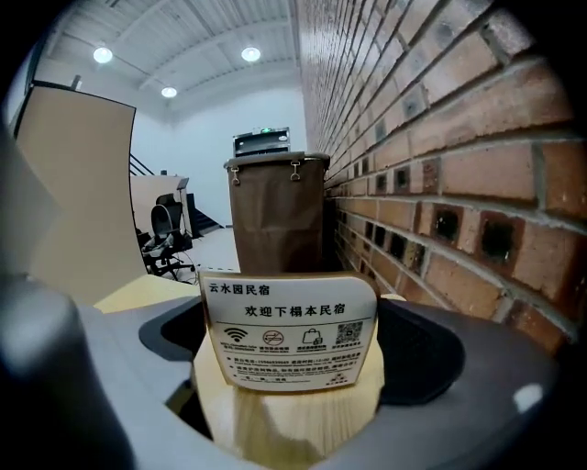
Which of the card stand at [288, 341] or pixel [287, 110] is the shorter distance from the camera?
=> That would be the card stand at [288, 341].
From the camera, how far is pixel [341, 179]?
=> Its depth is about 23.6 in.
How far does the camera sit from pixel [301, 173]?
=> Pixel [301, 173] sits about 18.2 in away.
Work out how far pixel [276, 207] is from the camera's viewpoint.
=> Estimated at 19.6 in.
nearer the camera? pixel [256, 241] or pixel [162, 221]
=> Pixel [256, 241] is the nearer one.
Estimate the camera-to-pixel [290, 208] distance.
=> Depth: 19.5 in.
